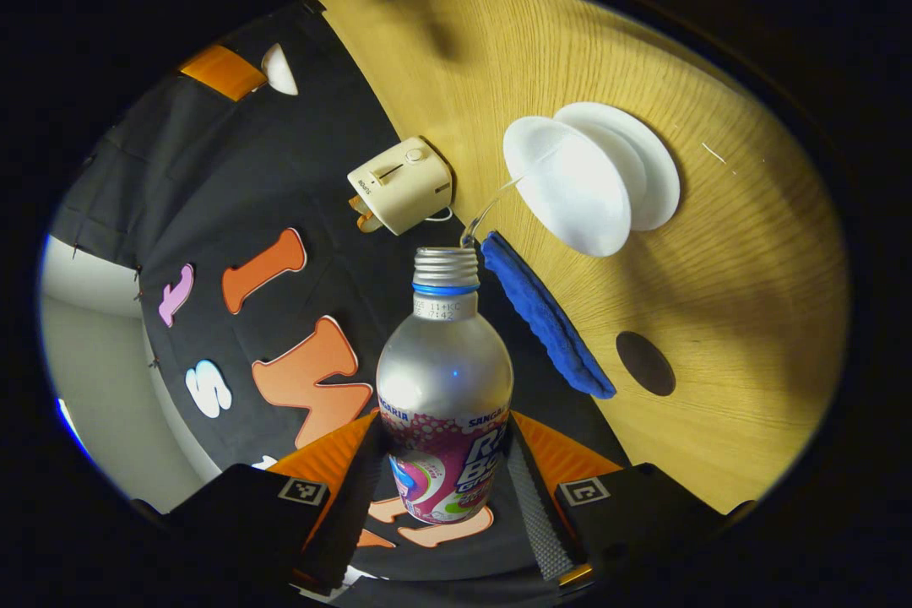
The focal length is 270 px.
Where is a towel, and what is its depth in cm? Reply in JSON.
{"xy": [540, 311], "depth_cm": 39.9}
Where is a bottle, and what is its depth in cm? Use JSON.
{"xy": [446, 364], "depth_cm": 9.3}
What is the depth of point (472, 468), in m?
0.101
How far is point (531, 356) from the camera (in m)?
0.531
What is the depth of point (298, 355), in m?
0.567
